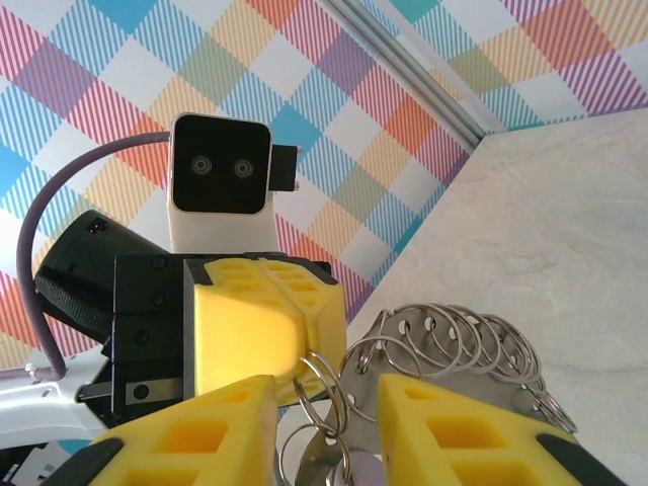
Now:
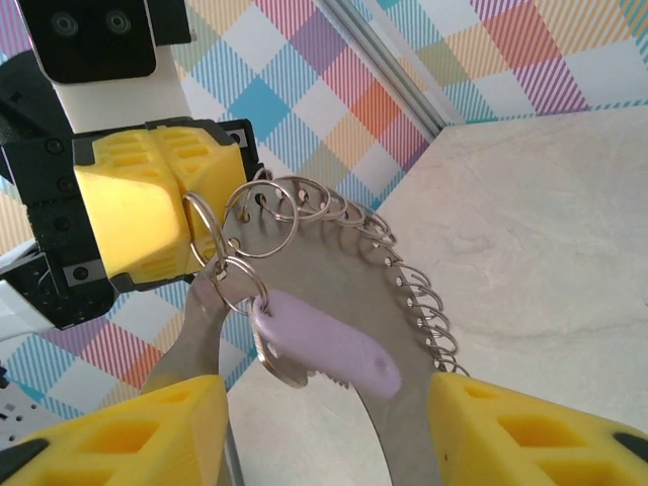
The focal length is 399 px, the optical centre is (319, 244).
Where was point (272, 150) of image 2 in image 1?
[306, 175]
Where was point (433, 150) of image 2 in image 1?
[475, 161]
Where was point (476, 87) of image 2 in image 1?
[517, 92]
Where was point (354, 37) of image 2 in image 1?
[382, 54]
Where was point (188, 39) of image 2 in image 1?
moved
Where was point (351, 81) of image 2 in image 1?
[382, 98]
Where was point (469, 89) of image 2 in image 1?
[509, 95]
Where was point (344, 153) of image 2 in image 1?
[380, 172]
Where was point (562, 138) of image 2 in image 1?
[623, 139]
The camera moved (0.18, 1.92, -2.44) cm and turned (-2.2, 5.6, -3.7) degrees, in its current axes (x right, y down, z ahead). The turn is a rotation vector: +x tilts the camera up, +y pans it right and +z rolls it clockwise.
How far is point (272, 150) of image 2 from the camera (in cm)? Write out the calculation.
In image 1: (306, 175)
Lens distortion: small
Without the rotation = (306, 175) rotated by (2.2, -5.6, 3.7) degrees = (272, 157)
Parallax in y = 157 − 150 = 7 px, too small to triangulate
Depth by eye ≈ 77.3 cm
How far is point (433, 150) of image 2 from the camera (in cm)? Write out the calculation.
In image 1: (475, 161)
Lens distortion: small
Without the rotation = (475, 161) rotated by (2.2, -5.6, 3.7) degrees = (438, 157)
Parallax in y = 157 − 150 = 7 px, too small to triangulate
Depth by eye ≈ 79.5 cm
